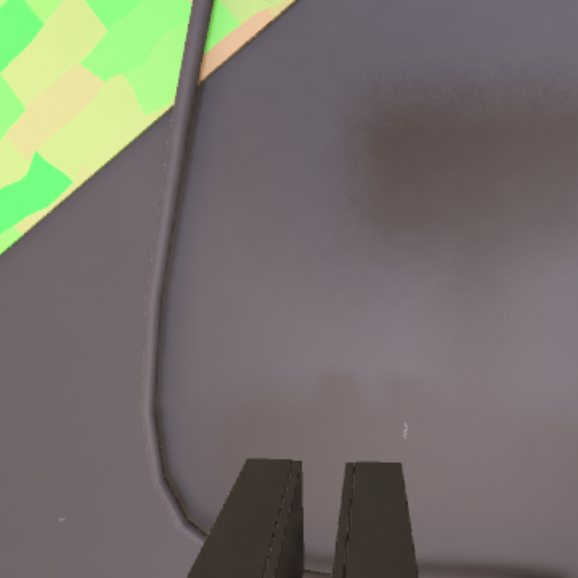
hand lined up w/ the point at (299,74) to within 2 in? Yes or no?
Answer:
No.
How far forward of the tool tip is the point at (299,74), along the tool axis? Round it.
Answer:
Approximately 5 cm.
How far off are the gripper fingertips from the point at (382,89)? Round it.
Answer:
Approximately 8 cm.
